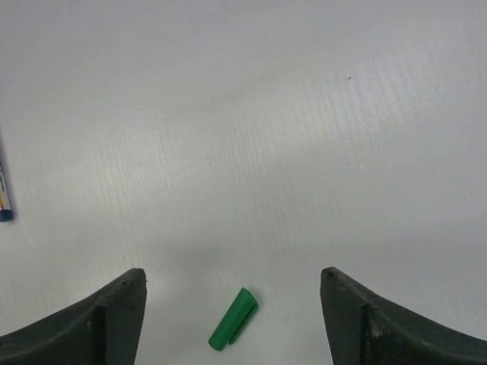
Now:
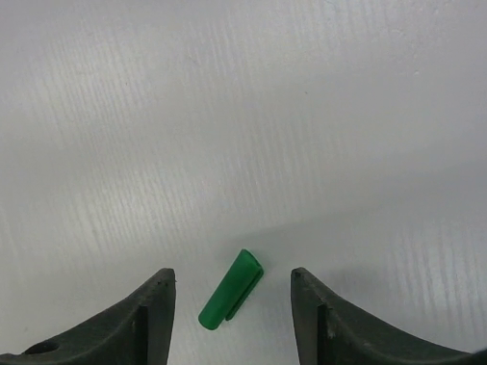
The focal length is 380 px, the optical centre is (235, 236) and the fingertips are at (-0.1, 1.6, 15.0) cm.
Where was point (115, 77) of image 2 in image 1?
[160, 167]
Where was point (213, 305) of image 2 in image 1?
[221, 330]
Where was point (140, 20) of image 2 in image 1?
[179, 132]
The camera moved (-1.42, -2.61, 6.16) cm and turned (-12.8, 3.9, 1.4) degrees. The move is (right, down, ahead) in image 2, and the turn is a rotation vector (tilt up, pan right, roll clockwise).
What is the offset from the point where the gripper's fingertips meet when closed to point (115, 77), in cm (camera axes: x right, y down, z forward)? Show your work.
Match in image 1: (160, 167)
Lens distortion: small
Corrected for the turn = (160, 167) rotated by (12.8, -3.9, -1.4) degrees = (123, 74)
Parallax in x = 123 - 115 = 8 px, too small to triangulate
Depth ≈ 17.2 cm
Right of the camera = (x - centre x) × depth / focal length = (115 - 235) × 17.2 / 380 = -5.4 cm
Down from the camera = (y - centre y) × depth / focal length = (77 - 236) × 17.2 / 380 = -7.2 cm
Offset = (right, down, depth) - fingertips = (-5.4, -7.2, 17.2) - (-0.1, 1.6, 15.0) = (-5.3, -8.8, 2.2) cm
Between the fingers? no
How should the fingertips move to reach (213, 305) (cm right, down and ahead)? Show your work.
Match in image 1: (221, 330)
Lens distortion: small
Corrected for the turn = (221, 330) rotated by (12.8, -3.9, -1.4) degrees = (197, 244)
Parallax in y = 244 - 305 = -61 px
Pixels from centre = 244 - 236 = 8 px
Depth = (focal length × move down - pixels from centre × move ahead) / parallax = (380 × (-2.61) - 8 × 6.16) / (-61) = (-991.8 - 49.28) / (-61) = -1041.08 / (-61) = 17.1 cm
Right of the camera = (x - centre x) × depth / focal length = (213 - 235) × 17.1 / 380 = -1.0 cm
Down from the camera = (y - centre y) × depth / focal length = (305 - 236) × 17.1 / 380 = 3.1 cm
Offset = (right, down, depth) - fingertips = (-1.0, 3.1, 17.1) - (-0.1, 1.6, 15.0) = (-0.9, 1.5, 2.1) cm
Between the fingers? no
